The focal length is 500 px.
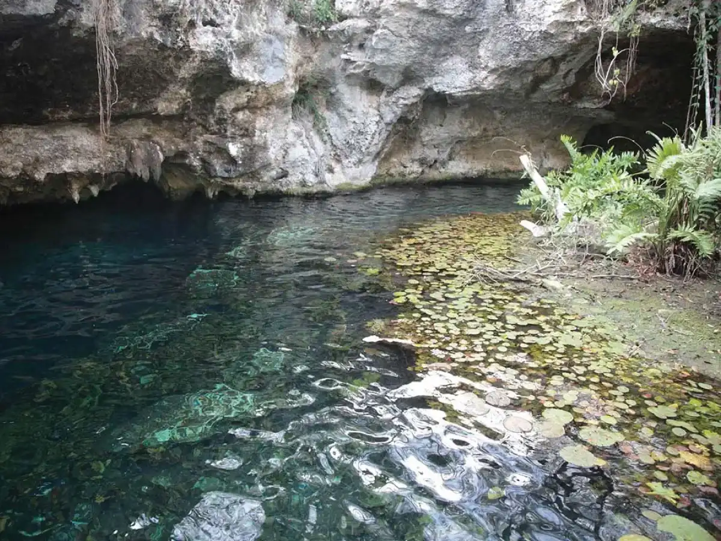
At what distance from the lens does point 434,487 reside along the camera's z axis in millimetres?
2660

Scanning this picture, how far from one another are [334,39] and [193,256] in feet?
19.9

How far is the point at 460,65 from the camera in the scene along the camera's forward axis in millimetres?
10570

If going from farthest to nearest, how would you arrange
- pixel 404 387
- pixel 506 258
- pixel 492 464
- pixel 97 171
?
1. pixel 97 171
2. pixel 506 258
3. pixel 404 387
4. pixel 492 464

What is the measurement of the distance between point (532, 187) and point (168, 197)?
7.31 m

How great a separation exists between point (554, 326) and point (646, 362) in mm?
825

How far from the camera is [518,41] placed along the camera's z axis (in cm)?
984

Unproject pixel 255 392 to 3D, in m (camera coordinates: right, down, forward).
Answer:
(-0.74, 0.85, 3.51)

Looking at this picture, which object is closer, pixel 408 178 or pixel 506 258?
pixel 506 258

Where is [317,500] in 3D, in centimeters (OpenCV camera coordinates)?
(-22, 117, 255)

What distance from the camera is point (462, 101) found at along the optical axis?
37.9ft

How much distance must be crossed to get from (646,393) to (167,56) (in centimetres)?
779

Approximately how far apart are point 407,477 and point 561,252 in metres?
4.49

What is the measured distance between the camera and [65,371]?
3744 mm

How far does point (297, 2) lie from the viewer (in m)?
9.73

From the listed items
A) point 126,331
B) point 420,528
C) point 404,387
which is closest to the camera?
point 420,528

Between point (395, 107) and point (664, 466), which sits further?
point (395, 107)

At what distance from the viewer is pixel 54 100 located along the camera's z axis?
7.49m

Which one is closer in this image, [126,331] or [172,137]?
[126,331]

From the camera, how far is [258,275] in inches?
237

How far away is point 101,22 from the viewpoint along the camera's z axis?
6.69 m

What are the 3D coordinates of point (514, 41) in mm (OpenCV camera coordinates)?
(3038, -4506, 9891)

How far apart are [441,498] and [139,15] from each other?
7.54 metres
